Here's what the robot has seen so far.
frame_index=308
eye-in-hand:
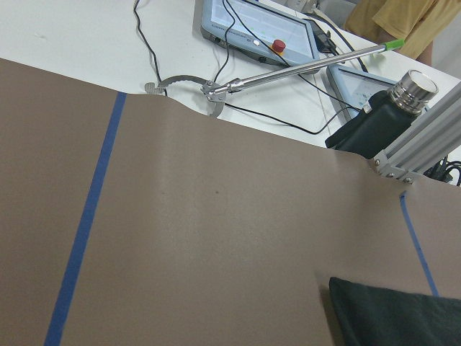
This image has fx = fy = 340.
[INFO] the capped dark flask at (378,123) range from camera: 47.7cm
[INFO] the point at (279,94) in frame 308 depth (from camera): 71.5cm
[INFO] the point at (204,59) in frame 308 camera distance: 69.0cm
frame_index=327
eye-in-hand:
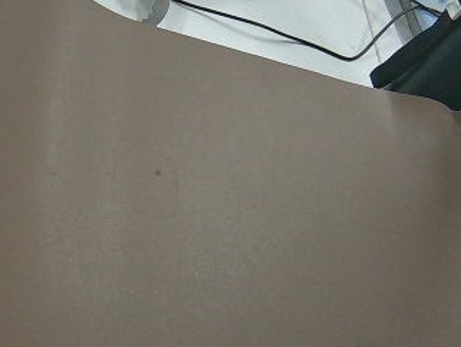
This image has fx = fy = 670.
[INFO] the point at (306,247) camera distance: 38.7cm
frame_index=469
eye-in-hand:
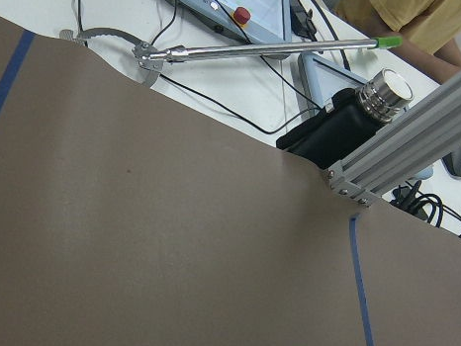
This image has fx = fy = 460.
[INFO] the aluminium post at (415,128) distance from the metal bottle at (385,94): 6.2cm
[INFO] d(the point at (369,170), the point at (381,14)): 97.2cm
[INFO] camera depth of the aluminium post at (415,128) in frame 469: 48.4cm
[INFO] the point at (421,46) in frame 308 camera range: 135.8cm
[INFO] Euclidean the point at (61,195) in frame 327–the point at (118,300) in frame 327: 6.1cm
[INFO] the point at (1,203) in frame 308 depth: 27.5cm
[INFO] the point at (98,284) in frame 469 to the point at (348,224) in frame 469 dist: 32.2cm
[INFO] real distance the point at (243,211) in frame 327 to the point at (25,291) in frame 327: 13.3cm
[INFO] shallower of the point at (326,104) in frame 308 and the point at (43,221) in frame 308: The point at (43,221) in frame 308
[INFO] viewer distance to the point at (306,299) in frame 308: 32.9cm
